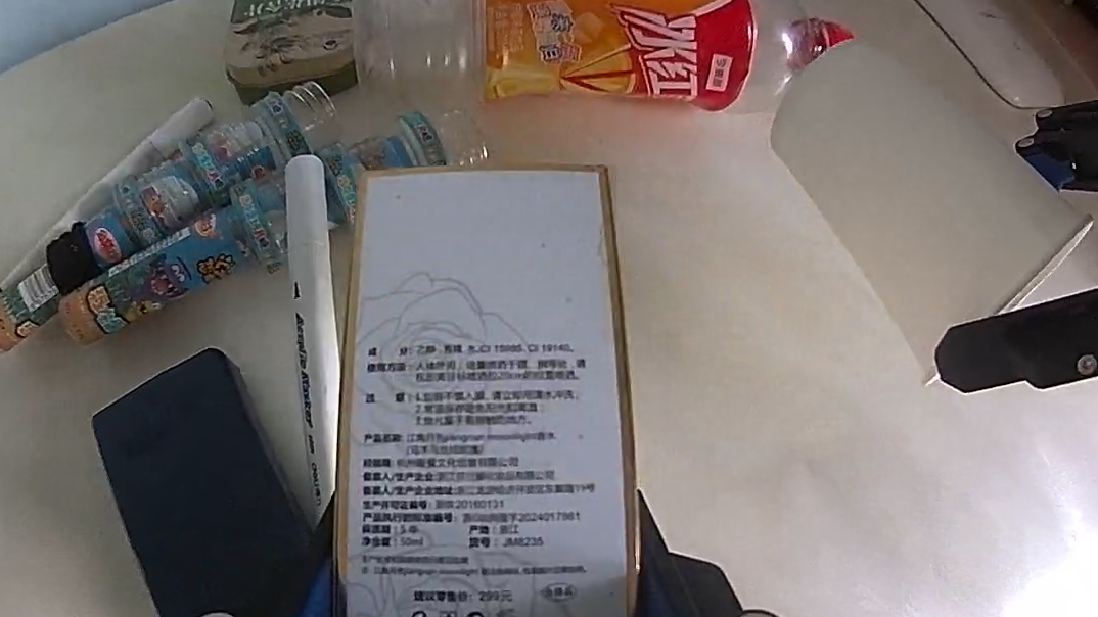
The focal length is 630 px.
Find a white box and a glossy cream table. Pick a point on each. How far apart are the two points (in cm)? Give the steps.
White box: at (487, 481), depth ≈ 9.9 cm
Glossy cream table: at (947, 594), depth ≈ 20.9 cm
Difference across the image ≈ 21.7 cm
Depth difference = 20.9 - 9.9 = 11.0 cm
Total distance = sqrt(difference across the image^2 + depth difference^2) = sqrt(21.7^2 + 11.0^2) = 24.3 cm
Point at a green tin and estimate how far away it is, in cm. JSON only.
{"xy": [294, 21], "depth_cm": 25.7}
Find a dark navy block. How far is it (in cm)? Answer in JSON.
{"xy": [200, 481], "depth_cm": 18.6}
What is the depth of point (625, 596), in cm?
9.3
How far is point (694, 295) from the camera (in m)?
0.254
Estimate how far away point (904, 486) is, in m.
0.226
